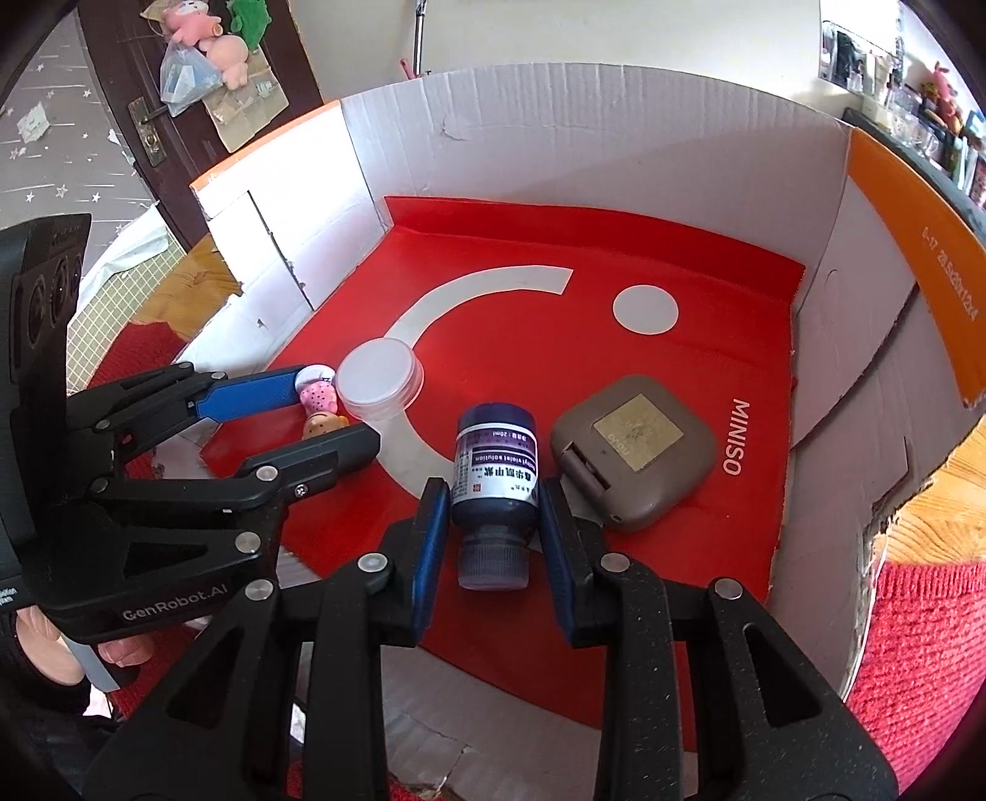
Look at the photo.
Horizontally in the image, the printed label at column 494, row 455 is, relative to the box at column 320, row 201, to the right.
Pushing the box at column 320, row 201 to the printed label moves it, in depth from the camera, closer
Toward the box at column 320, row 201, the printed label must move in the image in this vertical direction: up.
